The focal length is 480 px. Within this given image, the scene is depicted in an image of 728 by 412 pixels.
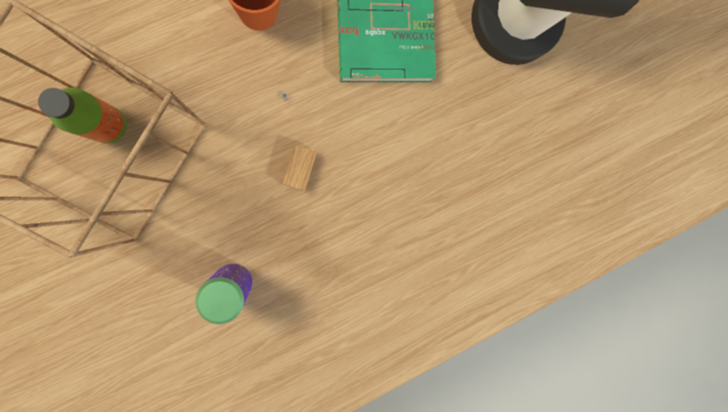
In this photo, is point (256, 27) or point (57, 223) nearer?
point (57, 223)

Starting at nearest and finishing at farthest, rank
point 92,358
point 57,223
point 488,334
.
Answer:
point 57,223 < point 92,358 < point 488,334

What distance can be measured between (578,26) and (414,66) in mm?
279

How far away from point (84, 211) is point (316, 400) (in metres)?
0.408

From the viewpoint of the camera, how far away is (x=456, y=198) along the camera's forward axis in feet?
2.369

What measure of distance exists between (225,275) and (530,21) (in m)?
0.507

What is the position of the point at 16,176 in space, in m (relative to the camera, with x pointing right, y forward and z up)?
(-0.446, 0.623, 0.038)

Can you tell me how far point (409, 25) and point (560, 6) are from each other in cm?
20.7

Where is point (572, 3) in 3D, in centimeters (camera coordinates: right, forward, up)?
(23.6, 55.0, 22.9)

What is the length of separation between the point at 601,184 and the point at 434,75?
317 mm

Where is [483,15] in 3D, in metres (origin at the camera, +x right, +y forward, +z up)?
(0.170, 0.689, 0.270)

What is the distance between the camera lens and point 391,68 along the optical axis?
682mm

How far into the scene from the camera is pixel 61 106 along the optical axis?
19.85 inches

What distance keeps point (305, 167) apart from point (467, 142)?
246 millimetres

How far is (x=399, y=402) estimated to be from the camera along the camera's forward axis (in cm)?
134.0

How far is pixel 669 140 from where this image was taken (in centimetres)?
77.4

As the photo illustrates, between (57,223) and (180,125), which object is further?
(180,125)

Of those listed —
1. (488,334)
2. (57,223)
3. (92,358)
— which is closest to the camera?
(57,223)

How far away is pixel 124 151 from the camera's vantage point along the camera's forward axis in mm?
652

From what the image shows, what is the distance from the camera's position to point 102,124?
575mm

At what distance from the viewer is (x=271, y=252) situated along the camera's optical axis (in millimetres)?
682

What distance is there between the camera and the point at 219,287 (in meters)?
0.542
